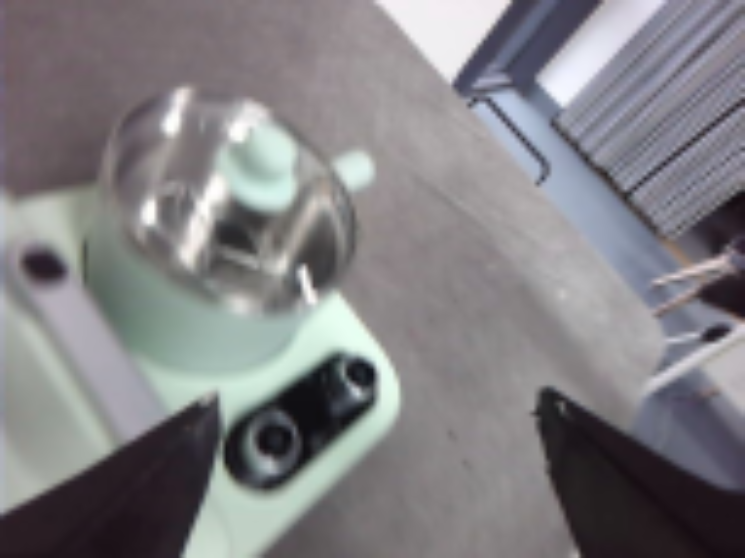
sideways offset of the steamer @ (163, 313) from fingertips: Left 5 inches
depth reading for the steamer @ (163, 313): 12 inches
